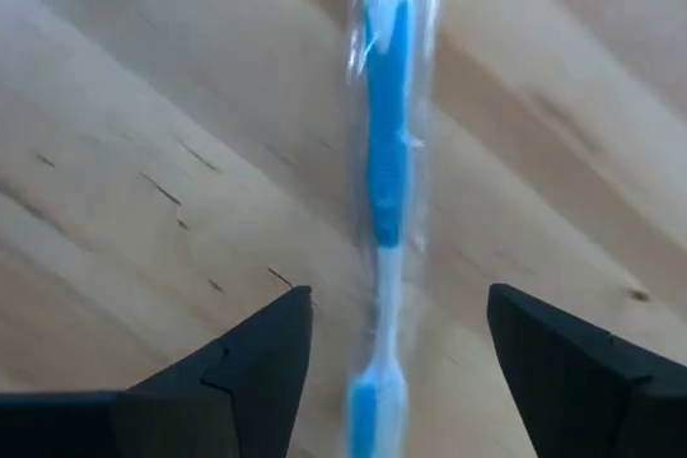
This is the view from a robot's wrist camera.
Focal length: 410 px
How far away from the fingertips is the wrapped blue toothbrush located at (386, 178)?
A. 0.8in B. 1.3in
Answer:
B
